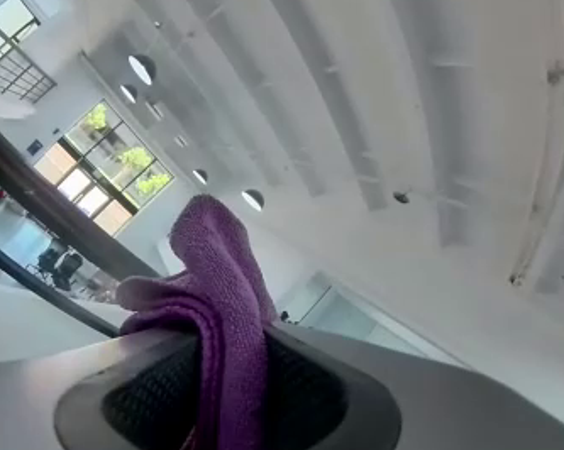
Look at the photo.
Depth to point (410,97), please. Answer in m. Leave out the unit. 2.683
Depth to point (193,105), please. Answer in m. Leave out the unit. 5.908
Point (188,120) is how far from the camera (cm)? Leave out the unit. 658.5
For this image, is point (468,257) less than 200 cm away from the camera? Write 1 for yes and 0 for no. 0
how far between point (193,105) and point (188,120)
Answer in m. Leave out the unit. 0.790
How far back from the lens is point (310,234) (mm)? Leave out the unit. 5945
